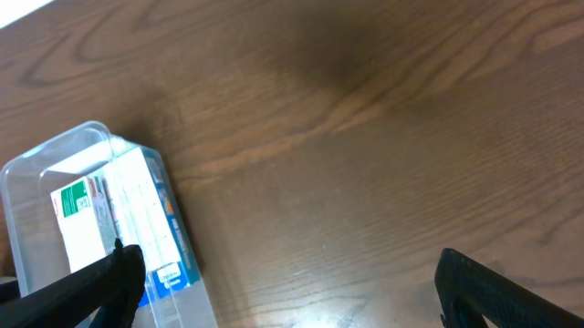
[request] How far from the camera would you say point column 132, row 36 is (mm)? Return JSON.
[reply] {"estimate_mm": 403}
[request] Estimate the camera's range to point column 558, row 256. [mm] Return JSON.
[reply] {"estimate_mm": 281}
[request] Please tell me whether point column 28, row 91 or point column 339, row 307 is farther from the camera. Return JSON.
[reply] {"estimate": "point column 28, row 91"}
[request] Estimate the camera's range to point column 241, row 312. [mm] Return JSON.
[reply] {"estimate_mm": 332}
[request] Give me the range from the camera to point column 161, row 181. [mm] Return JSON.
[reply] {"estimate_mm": 351}
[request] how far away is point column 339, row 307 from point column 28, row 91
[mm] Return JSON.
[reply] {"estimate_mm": 516}
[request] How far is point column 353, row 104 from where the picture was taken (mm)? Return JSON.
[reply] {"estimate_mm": 335}
